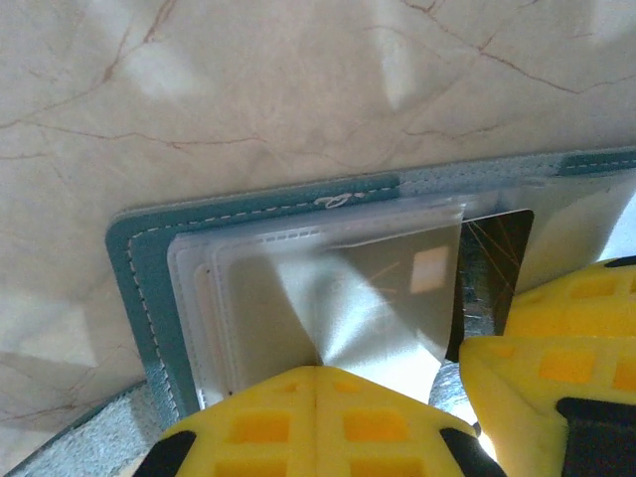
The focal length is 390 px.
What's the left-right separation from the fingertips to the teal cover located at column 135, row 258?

left: 33mm

